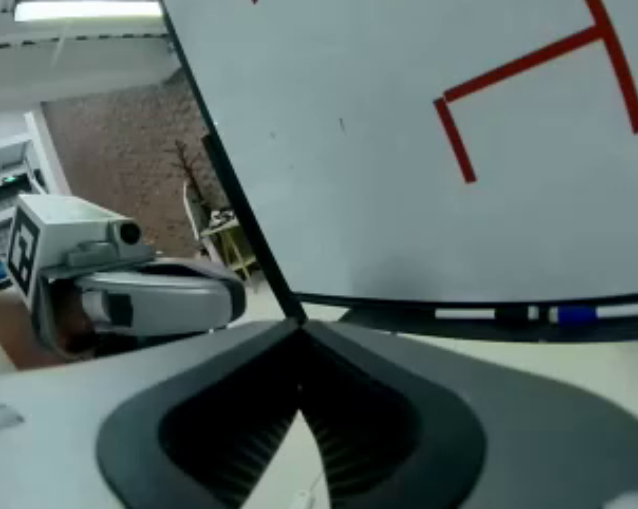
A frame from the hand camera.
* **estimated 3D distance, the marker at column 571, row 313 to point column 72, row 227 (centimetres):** 41.9
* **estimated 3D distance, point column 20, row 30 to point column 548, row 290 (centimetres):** 285.6
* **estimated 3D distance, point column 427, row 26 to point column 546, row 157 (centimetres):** 14.4
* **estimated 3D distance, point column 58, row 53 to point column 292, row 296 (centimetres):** 256.2
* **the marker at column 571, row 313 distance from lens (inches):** 10.5
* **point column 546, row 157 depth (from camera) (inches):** 8.5
